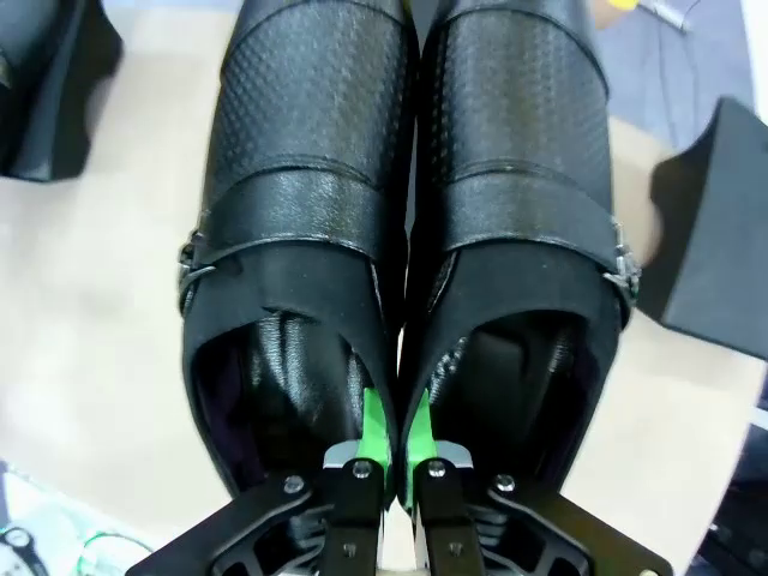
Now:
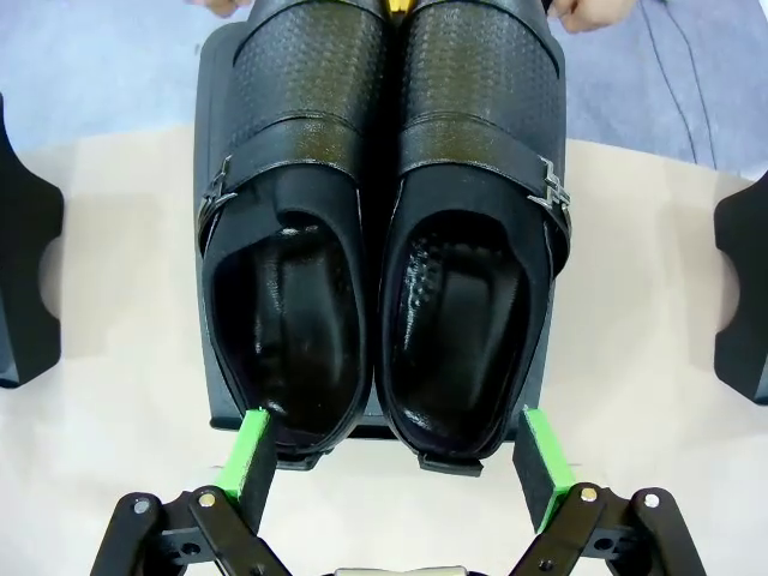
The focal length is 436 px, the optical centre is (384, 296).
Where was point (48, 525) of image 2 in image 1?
[20, 334]
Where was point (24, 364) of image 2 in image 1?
[56, 166]
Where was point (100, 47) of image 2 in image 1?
out of view
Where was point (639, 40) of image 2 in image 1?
[650, 60]
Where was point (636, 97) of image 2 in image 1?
[634, 110]
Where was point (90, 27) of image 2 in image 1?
out of view
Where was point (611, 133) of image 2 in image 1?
hidden
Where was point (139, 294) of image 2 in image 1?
[171, 130]
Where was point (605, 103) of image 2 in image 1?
hidden
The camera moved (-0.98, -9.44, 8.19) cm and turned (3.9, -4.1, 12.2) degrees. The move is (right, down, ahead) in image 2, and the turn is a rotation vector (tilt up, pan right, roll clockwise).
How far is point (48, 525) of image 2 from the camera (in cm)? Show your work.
In image 1: (20, 334)
Lens distortion: too large to triangulate
Depth ~ 33.0 cm
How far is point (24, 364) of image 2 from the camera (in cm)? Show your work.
In image 1: (56, 166)
Lens distortion: too large to triangulate
Depth ~ 27.7 cm
